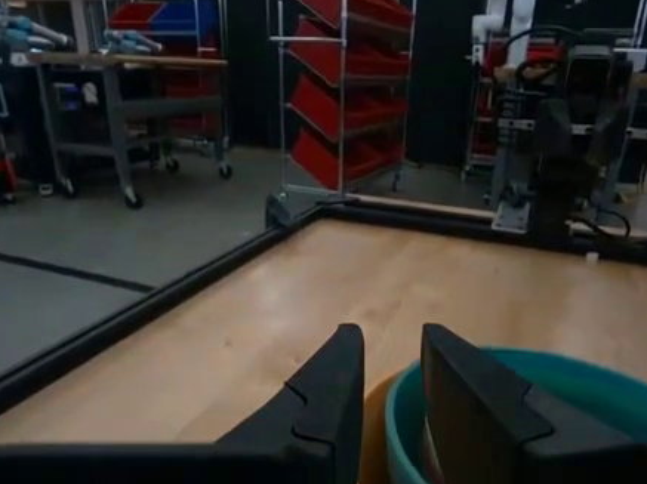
Q1. What's the hand-relative offset to the teal bowl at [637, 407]? No need to be exact.
A1. right 127 mm, down 89 mm and forward 97 mm

